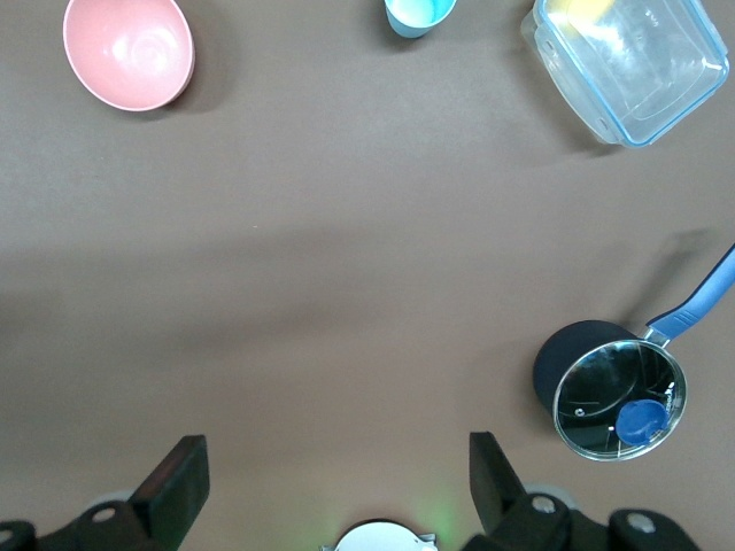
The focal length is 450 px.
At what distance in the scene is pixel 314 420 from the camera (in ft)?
2.142

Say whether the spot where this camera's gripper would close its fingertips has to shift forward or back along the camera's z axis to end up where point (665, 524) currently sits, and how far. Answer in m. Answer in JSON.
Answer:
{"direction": "back", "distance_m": 0.069}

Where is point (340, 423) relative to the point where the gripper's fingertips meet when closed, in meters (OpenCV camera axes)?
(-0.033, 0.155, 0.491)

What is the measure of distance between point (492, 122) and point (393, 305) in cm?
26.8

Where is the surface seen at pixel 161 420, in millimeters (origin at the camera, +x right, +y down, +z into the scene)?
(-307, 211, 649)

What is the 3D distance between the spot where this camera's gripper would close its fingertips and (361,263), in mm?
437

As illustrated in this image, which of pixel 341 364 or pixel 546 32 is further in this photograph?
pixel 341 364

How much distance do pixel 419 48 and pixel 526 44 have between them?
0.421 ft

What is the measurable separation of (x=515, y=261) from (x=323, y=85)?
13.12 inches

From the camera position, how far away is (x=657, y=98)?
0.518 meters

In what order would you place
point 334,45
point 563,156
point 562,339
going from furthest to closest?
point 562,339 > point 563,156 > point 334,45

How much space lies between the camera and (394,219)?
57.9 centimetres

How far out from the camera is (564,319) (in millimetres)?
619

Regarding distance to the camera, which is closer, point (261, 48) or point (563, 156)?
point (261, 48)

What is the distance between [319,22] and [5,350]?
0.612m

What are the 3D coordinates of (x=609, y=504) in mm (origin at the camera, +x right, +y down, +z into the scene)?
(381, 362, 701)

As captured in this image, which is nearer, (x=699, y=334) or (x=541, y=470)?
(x=699, y=334)

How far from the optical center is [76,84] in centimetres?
53.1

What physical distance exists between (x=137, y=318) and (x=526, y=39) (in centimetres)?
61.6

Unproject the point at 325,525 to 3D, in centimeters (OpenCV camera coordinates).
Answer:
(-7.1, 39.5, 70.2)

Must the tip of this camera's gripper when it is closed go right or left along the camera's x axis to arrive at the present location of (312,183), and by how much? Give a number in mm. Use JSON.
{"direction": "left", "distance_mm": 62}

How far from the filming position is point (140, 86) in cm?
52.0

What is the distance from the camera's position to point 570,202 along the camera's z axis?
57.7cm

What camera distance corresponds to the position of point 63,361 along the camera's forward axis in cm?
62.1

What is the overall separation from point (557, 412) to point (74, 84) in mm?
721

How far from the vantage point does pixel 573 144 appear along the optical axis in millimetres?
558

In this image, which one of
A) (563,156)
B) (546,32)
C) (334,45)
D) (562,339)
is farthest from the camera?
(562,339)
